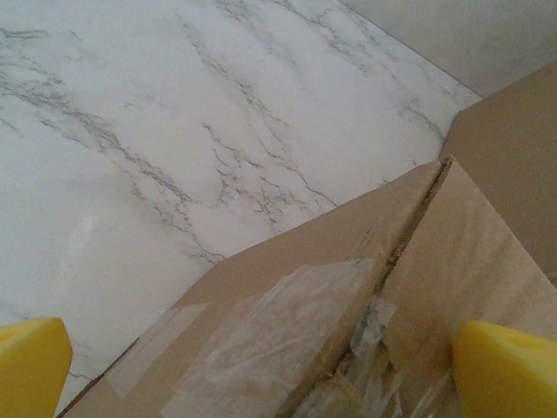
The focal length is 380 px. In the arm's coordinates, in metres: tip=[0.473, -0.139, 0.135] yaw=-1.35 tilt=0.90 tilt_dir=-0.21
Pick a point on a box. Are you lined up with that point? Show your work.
Box: pixel (376, 282)
Where the gripper would land, going straight down: (258, 340)
Error right in the picture: about 0.012 m
Error up in the picture: about 0.013 m
Picture right, in the arm's axes = (cos(yaw), sin(yaw)) = (cos(-1.35), sin(-1.35)) = (0.219, -0.976)
Picture up, in the arm's axes = (-sin(yaw), cos(yaw)) = (0.976, 0.219)
Move = error right * picture right + error up * picture up = 0.012 * (0.219, -0.976) + 0.013 * (0.976, 0.219) = (0.015, -0.009) m
New position = tip + move = (0.473, -0.139) + (0.015, -0.009) = (0.488, -0.148) m
Distance to move = sqrt(0.015^2 + (-0.009)^2) = 0.017 m
Lined up (within 0.02 m)? 0.017 < 0.02, so yes
